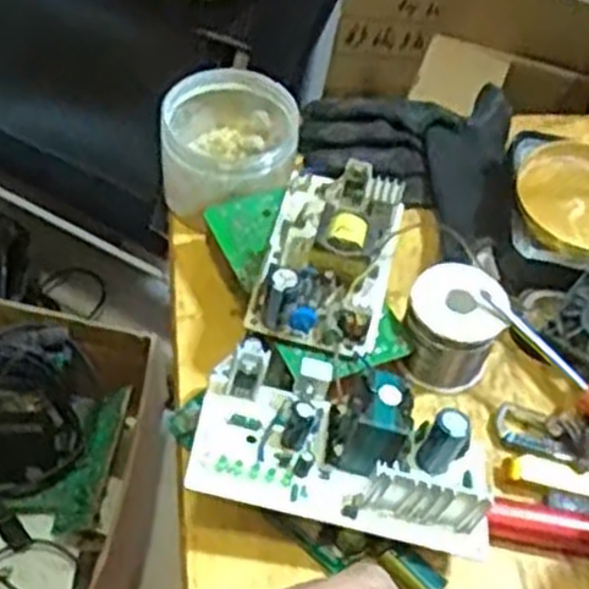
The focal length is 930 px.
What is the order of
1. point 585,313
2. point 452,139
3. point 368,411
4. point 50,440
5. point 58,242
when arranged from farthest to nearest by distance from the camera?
point 58,242
point 50,440
point 452,139
point 585,313
point 368,411

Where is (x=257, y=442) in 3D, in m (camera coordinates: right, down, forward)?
(-0.018, 0.073, 0.448)

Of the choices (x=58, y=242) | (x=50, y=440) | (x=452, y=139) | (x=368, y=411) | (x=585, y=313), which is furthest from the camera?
(x=58, y=242)

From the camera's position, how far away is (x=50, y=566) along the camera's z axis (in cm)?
95.7

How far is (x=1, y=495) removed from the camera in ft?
3.17

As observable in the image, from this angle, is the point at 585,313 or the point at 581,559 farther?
the point at 585,313

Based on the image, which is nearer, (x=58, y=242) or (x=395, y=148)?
(x=395, y=148)

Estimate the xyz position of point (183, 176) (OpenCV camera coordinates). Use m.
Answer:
(-0.069, -0.073, 0.582)

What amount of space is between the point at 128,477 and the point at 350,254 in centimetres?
47.1

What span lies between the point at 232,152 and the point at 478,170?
0.16m

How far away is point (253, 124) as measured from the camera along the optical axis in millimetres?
607

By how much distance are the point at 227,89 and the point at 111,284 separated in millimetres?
677

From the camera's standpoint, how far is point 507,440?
19.64 inches

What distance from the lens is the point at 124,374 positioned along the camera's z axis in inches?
39.79

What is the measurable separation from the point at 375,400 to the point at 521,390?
138mm

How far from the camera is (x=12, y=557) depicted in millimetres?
954

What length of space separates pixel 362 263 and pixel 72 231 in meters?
0.78

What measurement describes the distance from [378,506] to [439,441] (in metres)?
0.04

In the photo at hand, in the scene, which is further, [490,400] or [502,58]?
[502,58]

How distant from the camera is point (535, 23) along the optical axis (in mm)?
1188

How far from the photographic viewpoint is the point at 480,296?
1.647 ft

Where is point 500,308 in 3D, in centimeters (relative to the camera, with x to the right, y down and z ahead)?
(11.0, 0.8, 50.1)

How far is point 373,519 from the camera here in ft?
1.43
